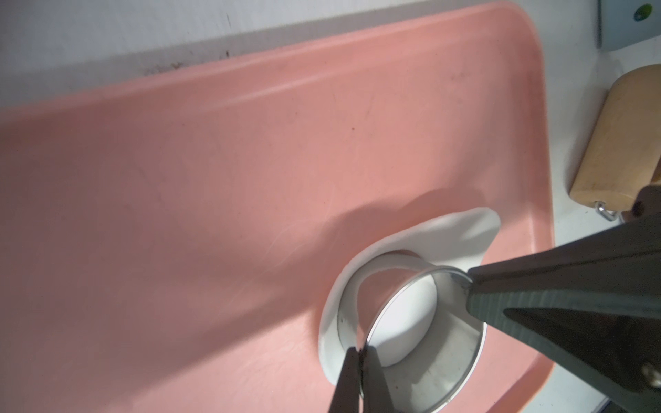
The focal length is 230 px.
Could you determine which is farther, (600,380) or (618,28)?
(618,28)

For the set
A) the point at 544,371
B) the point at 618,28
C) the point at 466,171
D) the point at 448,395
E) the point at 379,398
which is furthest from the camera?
the point at 544,371

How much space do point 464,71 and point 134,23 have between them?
0.149m

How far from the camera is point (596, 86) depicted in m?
0.193

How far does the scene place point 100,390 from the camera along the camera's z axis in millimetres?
89

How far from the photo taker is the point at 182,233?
0.298ft

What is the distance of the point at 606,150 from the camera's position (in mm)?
185

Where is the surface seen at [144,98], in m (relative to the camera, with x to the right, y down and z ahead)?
(-0.068, -0.038, 0.079)

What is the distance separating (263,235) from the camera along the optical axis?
0.339 feet

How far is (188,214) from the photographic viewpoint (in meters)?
0.090

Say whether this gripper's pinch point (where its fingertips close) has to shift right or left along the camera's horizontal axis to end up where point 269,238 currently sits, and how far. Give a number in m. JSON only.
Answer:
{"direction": "left", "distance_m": 0.033}

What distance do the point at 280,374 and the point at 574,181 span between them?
0.267m

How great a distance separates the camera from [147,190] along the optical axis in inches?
3.30

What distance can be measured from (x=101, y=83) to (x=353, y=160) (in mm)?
93

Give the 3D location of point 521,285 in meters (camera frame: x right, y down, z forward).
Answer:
(0.075, 0.027, 0.097)

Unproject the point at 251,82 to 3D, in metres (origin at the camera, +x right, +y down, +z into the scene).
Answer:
(-0.036, -0.049, 0.090)

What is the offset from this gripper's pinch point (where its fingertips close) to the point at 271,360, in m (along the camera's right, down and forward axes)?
(-0.037, 0.018, 0.022)

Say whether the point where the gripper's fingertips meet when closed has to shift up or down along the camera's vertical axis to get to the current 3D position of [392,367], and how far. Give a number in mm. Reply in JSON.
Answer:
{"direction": "down", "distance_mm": 30}

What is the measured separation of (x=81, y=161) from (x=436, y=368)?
0.567ft

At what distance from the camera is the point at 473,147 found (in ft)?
0.466

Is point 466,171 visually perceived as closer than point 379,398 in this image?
No

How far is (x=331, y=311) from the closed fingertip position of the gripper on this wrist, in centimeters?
2.4

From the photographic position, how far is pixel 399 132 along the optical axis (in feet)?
0.395

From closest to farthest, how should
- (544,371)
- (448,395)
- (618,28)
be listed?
(448,395)
(618,28)
(544,371)

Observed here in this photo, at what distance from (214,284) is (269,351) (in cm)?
4.3

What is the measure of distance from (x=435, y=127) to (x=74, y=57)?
146 millimetres

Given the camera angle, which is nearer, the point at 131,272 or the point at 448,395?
the point at 131,272
